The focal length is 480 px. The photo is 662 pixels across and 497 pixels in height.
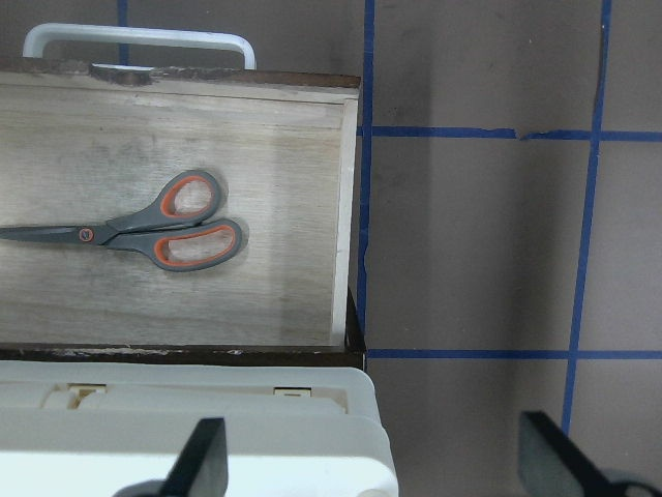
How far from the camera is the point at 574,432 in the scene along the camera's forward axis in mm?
553

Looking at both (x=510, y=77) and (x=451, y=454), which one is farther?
(x=451, y=454)

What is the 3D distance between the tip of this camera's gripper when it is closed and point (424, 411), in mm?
414

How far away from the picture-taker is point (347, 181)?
1.136 ft

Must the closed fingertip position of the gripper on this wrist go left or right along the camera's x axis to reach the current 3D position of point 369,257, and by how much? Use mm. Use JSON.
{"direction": "right", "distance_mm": 28}

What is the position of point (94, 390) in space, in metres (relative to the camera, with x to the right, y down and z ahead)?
(-0.137, 0.081, 0.277)

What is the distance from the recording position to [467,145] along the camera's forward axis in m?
0.497

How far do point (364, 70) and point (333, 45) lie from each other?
1.56 inches

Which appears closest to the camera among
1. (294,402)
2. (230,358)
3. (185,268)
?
(294,402)

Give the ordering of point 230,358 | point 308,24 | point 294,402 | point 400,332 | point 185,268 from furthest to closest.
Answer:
point 400,332, point 308,24, point 185,268, point 230,358, point 294,402

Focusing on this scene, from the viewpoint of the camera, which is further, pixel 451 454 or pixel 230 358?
pixel 451 454

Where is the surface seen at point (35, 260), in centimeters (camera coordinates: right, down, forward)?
(-23.8, 0.8, 38.3)

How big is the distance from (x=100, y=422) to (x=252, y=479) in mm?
86

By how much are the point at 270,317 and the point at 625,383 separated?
1.393 ft

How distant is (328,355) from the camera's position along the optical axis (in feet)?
1.021

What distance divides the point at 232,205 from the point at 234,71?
0.349 ft

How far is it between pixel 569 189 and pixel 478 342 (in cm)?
19.0

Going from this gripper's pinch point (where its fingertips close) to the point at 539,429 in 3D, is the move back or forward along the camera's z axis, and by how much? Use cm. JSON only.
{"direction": "back", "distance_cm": 2.9}

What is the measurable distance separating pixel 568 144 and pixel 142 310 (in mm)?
444

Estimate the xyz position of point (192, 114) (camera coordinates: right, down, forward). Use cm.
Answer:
(-10.6, -10.3, 36.5)

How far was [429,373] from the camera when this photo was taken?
0.537 meters

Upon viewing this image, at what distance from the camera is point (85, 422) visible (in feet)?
0.803

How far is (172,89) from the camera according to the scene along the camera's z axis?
1.081 ft

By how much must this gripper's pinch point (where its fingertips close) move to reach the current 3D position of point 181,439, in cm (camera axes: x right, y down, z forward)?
(-8.6, 3.5, 7.5)

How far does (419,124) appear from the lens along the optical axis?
49.3cm

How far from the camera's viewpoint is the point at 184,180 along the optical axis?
37.9cm
